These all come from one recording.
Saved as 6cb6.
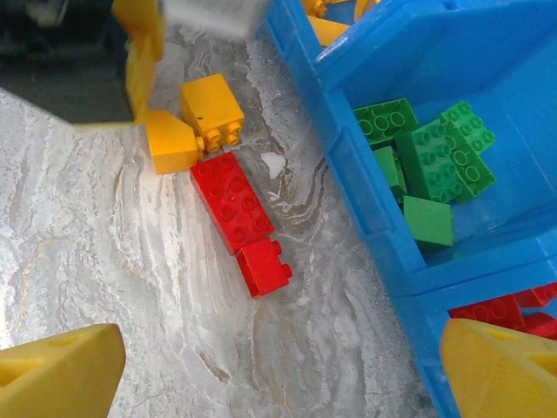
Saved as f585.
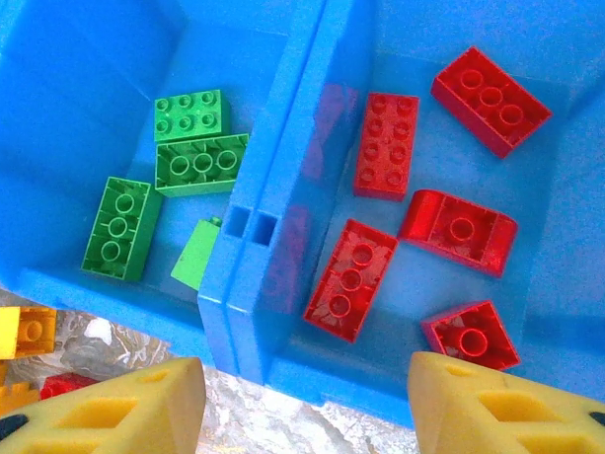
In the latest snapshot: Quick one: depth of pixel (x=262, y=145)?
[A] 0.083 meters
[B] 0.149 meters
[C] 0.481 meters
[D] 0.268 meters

[B] 0.149 meters

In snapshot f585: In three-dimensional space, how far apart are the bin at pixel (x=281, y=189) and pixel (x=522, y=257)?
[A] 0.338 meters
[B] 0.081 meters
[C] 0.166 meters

[C] 0.166 meters

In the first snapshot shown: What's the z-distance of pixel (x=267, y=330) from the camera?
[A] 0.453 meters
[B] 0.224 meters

[B] 0.224 meters

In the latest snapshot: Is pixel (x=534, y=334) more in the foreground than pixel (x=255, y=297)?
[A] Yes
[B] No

[B] No

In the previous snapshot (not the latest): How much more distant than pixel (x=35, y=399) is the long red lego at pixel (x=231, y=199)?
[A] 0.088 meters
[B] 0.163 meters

[B] 0.163 meters

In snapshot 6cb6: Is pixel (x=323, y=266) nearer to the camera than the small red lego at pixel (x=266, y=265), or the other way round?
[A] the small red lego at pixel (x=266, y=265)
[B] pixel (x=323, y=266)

[A] the small red lego at pixel (x=266, y=265)

